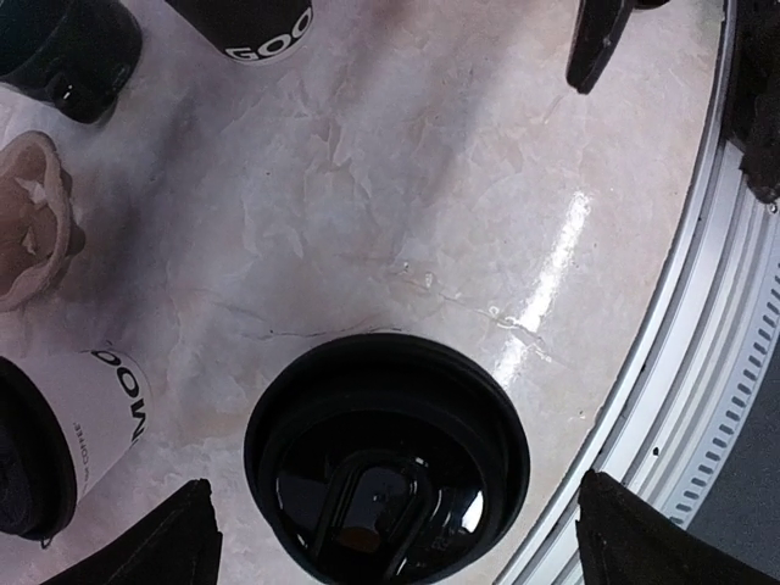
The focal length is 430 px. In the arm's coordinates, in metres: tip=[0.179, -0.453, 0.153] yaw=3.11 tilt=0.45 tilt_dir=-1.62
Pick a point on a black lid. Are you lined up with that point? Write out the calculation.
Black lid: at (388, 456)
Going straight down, the gripper lands at: (395, 480)
Gap right in the picture ≈ -0.002 m
Gap up in the picture ≈ 0.008 m
Picture right, in the arm's axes = (cos(yaw), sin(yaw)) = (cos(3.11), sin(3.11)) = (-1.000, 0.032)
Picture up, in the arm's axes = (-sin(yaw), cos(yaw)) = (-0.032, -1.000)
Move = gap right * picture right + gap up * picture up = -0.002 * (-1.000, 0.032) + 0.008 * (-0.032, -1.000) = (0.002, -0.008) m
New position = tip + move = (0.179, -0.453) + (0.002, -0.008) = (0.181, -0.461) m
Distance to move = sqrt(0.002^2 + (-0.008)^2) = 0.008 m
Lined up (within 0.02 m)? 0.008 < 0.02, so yes
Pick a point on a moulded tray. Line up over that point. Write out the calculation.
Moulded tray: at (32, 230)
Going straight down, the gripper lands at: (395, 480)
Gap right in the picture ≈ -0.255 m
Gap up in the picture ≈ 0.100 m
Picture right, in the arm's axes = (cos(yaw), sin(yaw)) = (cos(3.11), sin(3.11)) = (-1.000, 0.032)
Picture up, in the arm's axes = (-sin(yaw), cos(yaw)) = (-0.032, -1.000)
Move = gap right * picture right + gap up * picture up = -0.255 * (-1.000, 0.032) + 0.100 * (-0.032, -1.000) = (0.252, -0.108) m
New position = tip + move = (0.179, -0.453) + (0.252, -0.108) = (0.431, -0.561) m
Distance to move = sqrt(0.252^2 + (-0.108)^2) = 0.274 m
Lined up to begin with (within 0.02 m)? 0.274 >= 0.02, so no
